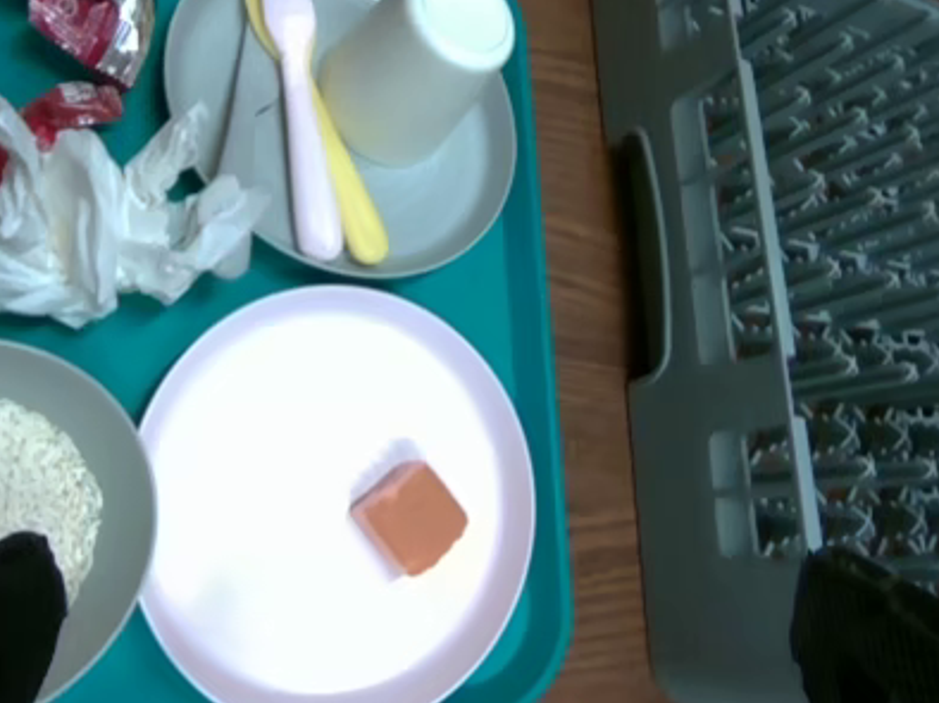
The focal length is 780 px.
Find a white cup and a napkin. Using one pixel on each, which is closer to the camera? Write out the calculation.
White cup: pixel (408, 70), depth ≈ 34.4 cm
Napkin: pixel (84, 237), depth ≈ 27.9 cm
Comparison: 27.9 < 34.4
Closer to the camera: napkin
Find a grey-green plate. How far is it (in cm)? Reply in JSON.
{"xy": [439, 198], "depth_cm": 41.4}
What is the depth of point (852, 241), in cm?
54.7
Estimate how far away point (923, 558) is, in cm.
49.3
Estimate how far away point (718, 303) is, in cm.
40.6
